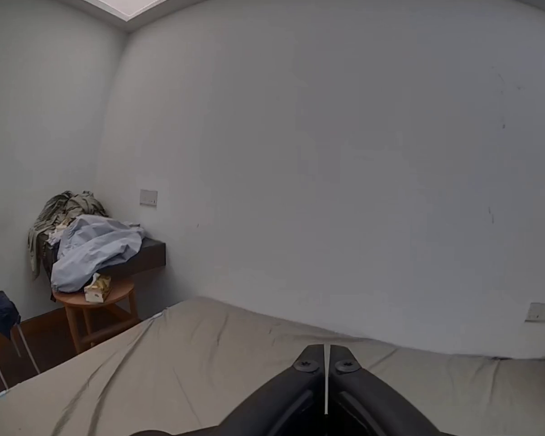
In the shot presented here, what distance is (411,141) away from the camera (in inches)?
35.43

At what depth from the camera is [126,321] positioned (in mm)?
1151

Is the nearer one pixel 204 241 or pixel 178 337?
pixel 178 337

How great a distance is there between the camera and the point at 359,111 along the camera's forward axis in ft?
3.229

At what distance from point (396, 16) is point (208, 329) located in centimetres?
166.4

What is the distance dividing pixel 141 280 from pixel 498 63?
235.1 centimetres

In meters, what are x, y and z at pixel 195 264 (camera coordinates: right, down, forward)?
(-0.429, 0.246, 1.386)

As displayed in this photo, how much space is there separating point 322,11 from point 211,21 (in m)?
0.718

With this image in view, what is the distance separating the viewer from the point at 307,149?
108.8 cm

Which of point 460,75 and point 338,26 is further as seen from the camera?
point 338,26

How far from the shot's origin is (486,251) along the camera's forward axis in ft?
2.558

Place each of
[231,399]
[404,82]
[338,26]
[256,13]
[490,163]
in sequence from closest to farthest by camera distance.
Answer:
1. [231,399]
2. [490,163]
3. [404,82]
4. [338,26]
5. [256,13]

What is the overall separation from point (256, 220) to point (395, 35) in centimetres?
108.1

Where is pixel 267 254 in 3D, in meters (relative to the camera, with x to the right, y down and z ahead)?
(-0.024, 0.167, 1.192)

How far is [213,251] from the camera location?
132.5 centimetres

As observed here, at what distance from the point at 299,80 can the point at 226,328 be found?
45.60 inches

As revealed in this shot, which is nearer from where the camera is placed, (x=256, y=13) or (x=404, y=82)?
(x=404, y=82)

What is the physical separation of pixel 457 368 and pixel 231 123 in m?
1.527

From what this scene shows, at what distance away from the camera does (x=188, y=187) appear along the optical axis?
1.377 metres

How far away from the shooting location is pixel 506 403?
46.5 cm

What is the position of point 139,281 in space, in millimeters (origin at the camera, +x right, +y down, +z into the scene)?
(-937, 416, 1632)

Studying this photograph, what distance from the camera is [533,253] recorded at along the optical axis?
2.217 feet

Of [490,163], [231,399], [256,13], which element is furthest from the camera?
[256,13]
